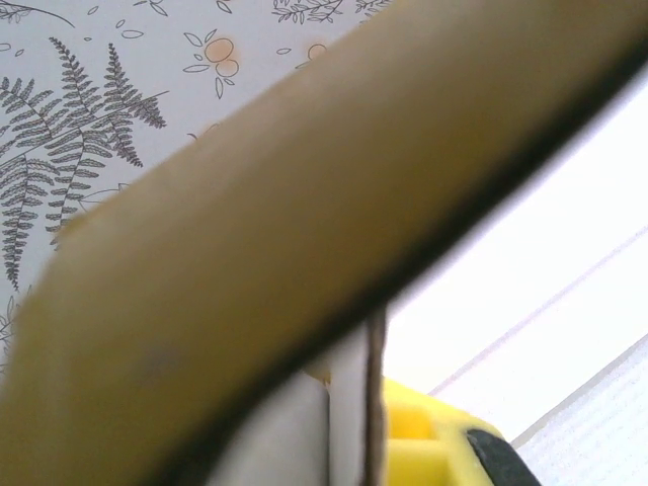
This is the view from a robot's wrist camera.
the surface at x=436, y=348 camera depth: 14.1 cm
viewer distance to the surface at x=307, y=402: 7.4 cm
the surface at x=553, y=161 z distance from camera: 15.1 cm
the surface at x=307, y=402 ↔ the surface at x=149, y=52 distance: 16.9 cm
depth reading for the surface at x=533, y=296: 14.3 cm
